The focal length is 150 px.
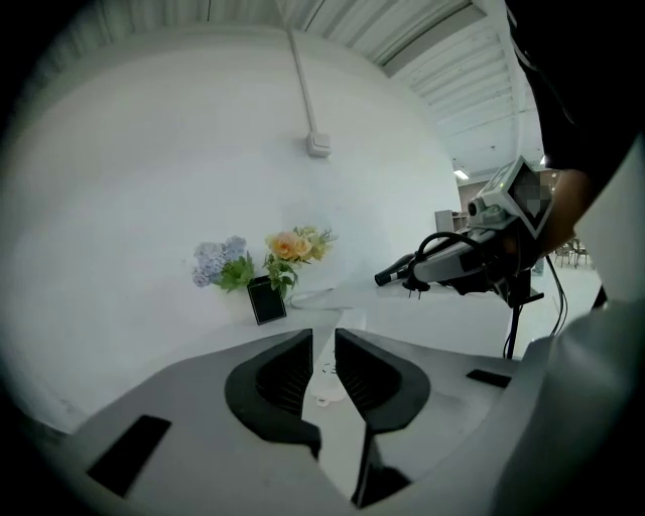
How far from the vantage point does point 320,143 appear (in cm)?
53.1

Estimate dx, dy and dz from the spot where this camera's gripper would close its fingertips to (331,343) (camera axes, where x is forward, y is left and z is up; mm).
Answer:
(145, -6, -104)

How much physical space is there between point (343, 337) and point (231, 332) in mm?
440

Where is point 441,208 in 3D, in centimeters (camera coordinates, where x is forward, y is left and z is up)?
(114.2, -108.0, 44.6)

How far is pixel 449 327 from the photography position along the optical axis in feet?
0.860

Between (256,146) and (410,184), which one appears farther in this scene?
(410,184)

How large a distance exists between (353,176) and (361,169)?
77 millimetres

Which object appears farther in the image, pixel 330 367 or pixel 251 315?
pixel 251 315

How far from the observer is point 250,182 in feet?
1.518

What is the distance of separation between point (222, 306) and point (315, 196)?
52.8 cm

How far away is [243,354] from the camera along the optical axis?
70 millimetres

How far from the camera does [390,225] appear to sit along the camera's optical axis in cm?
78.4

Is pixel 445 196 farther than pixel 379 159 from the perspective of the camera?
Yes

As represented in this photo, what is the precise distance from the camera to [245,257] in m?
0.352

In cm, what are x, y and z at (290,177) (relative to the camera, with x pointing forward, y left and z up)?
(52.7, 12.2, 29.8)

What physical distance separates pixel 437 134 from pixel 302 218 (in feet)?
6.880

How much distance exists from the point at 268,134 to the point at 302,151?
0.498 ft

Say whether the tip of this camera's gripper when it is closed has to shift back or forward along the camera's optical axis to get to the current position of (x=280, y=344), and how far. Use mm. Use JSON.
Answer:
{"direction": "back", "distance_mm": 24}

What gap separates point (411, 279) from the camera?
176 millimetres

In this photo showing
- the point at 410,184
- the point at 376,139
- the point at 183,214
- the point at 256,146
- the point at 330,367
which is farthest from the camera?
the point at 410,184

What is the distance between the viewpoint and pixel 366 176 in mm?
698

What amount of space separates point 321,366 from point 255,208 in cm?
48.8

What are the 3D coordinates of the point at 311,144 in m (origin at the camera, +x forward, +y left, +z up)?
(0.519, 0.044, 0.445)

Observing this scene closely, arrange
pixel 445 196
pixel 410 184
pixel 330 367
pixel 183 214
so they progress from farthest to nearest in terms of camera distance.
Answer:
pixel 445 196 > pixel 410 184 > pixel 183 214 > pixel 330 367

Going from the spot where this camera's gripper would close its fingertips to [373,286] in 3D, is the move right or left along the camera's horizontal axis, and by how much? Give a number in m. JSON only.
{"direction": "right", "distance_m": 0.192}

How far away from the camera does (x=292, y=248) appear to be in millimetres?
292

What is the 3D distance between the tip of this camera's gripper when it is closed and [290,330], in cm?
31.2
